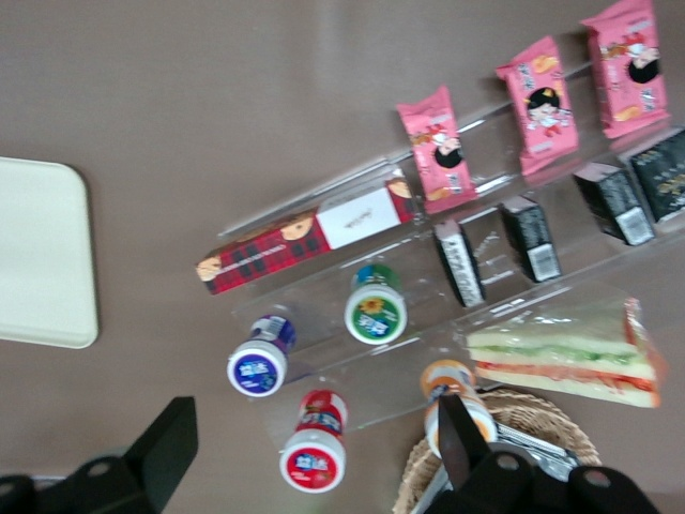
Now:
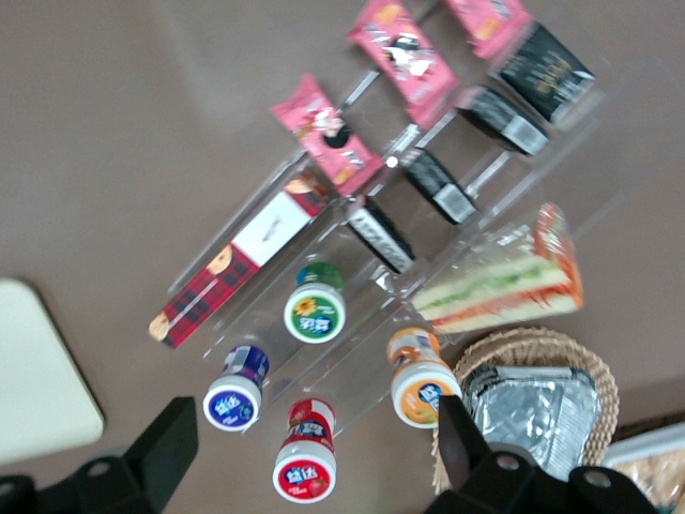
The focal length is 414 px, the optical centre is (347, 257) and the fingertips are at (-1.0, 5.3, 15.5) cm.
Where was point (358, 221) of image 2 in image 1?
[450, 244]
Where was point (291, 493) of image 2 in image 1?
[293, 476]
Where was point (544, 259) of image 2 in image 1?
[636, 350]
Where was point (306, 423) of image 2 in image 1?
[325, 414]
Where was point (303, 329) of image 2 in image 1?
[359, 325]
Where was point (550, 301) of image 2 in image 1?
[625, 391]
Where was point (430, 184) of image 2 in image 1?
[531, 238]
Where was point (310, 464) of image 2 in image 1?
[325, 455]
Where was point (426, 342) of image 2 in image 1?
[467, 379]
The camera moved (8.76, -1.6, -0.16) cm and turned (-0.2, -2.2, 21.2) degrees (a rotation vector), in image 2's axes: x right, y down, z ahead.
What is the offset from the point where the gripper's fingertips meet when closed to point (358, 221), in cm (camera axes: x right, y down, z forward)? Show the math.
Match in image 1: (450, 244)
Lens distortion: small
Corrected for the turn = (450, 244) rotated by (0.2, 2.2, -21.2) degrees = (455, 203)
Shift in x = 455 - 358 = 97 px
Pixels from centre = 455 - 347 = 108 px
Depth = (focal length · move right - pixels from centre · move ahead) / shift = (414 · 8.76 - 108 · (-0.16)) / 97 = (3626.64 - (-17.28)) / 97 = 3643.92 / 97 = 37.6 cm
Right of the camera = (x - centre x) · depth / focal length = (358 - 347) · 37.6 / 414 = 1.0 cm
Down from the camera = (y - centre y) · depth / focal length = (221 - 257) · 37.6 / 414 = -3.3 cm
From the fingertips = (right, down, depth) - fingertips = (1.0, -3.3, 37.6) - (-1.0, 5.3, 15.5) = (2.0, -8.6, 22.1) cm
If I closed now, would that point be between the fingertips? no
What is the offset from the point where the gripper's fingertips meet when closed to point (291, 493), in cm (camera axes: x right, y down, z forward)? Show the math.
Match in image 1: (293, 476)
Lens distortion: small
Corrected for the turn = (293, 476) rotated by (0.2, 2.2, -21.2) degrees = (391, 476)
Shift in x = 391 - 291 = 100 px
Pixels from centre = 391 - 347 = 44 px
Depth = (focal length · move right - pixels from centre · move ahead) / shift = (414 · 8.76 - 44 · (-0.16)) / 100 = (3626.64 - (-7.04)) / 100 = 3633.68 / 100 = 36.3 cm
Right of the camera ≈ -4.9 cm
Down from the camera ≈ 20.8 cm
From the fingertips = (right, down, depth) - fingertips = (-4.9, 20.8, 36.3) - (-1.0, 5.3, 15.5) = (-3.9, 15.5, 20.8) cm
If I closed now, would that point be between the fingertips? no
